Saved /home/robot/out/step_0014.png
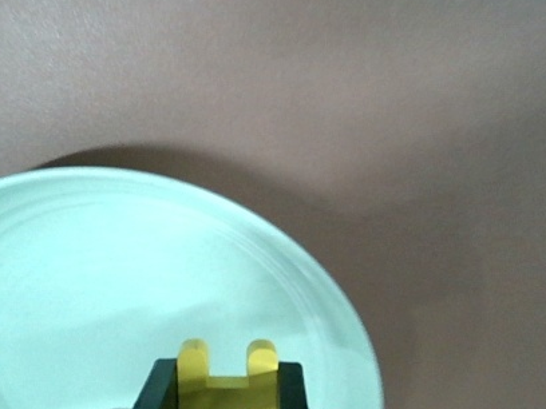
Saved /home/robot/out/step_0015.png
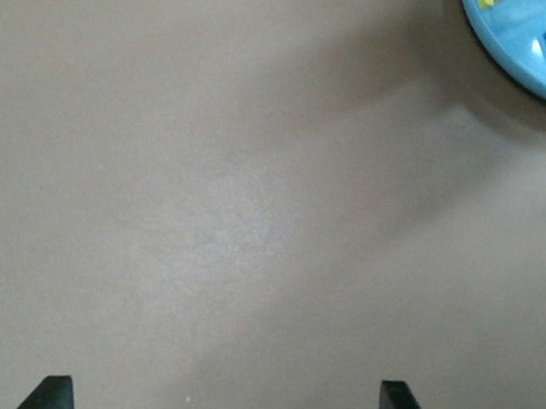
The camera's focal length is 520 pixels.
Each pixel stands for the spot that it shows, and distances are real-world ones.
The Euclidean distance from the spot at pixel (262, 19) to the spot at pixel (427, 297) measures 21cm.
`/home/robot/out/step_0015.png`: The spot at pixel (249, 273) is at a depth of 28cm.
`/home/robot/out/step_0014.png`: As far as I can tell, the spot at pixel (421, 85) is 18cm from the camera.
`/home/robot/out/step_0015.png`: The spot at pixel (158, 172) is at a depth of 29cm.
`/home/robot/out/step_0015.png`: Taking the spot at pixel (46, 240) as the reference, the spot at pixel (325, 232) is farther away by 5cm.
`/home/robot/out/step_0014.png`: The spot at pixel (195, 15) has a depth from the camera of 17cm.
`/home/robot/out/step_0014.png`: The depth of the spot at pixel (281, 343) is 21cm.
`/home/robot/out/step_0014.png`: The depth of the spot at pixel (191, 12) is 17cm.
